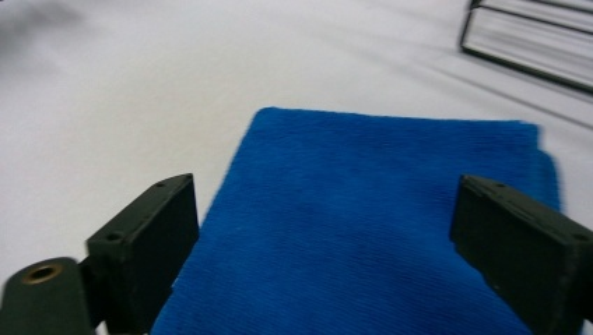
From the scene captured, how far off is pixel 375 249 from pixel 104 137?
19.6 centimetres

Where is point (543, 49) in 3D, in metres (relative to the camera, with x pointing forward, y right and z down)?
(0.199, 0.164, -0.078)

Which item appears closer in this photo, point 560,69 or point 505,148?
point 505,148

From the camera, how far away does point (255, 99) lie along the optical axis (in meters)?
0.212

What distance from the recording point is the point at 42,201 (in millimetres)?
188

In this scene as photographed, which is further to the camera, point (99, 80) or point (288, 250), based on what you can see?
point (99, 80)

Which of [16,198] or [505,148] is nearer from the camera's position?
[505,148]

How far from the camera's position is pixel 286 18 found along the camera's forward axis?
0.264 meters

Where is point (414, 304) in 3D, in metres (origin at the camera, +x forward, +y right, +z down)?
(0.116, 0.045, 0.053)

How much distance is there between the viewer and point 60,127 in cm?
22.5

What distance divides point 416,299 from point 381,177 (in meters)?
0.056

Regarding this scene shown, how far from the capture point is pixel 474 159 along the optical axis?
0.462 ft

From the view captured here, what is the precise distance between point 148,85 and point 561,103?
27.8cm

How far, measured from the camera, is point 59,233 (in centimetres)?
17.2

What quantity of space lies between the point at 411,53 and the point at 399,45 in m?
0.013

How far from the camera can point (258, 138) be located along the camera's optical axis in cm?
17.2

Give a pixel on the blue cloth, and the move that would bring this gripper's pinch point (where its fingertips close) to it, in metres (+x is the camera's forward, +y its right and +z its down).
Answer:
[364,210], offset (0.029, 0.023, 0.013)

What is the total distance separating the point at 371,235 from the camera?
13.4 cm
